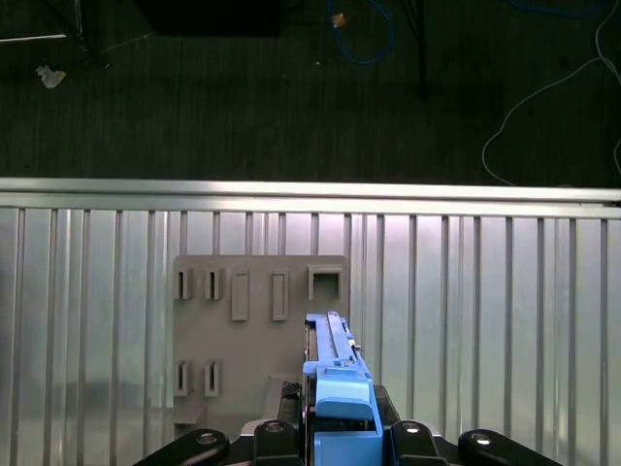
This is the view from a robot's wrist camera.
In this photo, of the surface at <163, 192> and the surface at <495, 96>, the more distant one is the surface at <495, 96>.
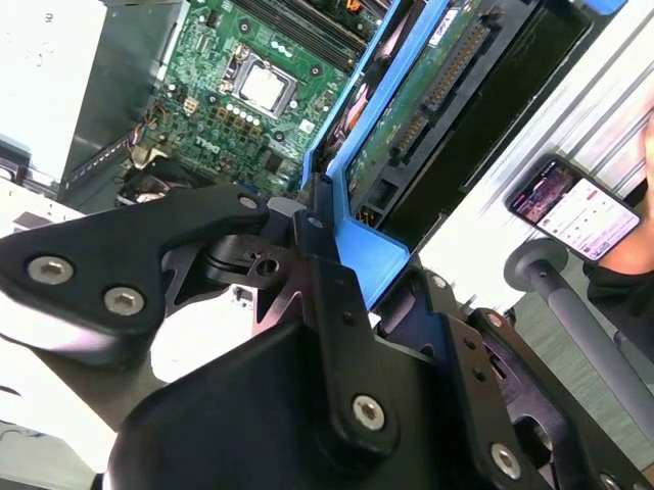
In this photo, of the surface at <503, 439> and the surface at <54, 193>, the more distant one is the surface at <54, 193>.
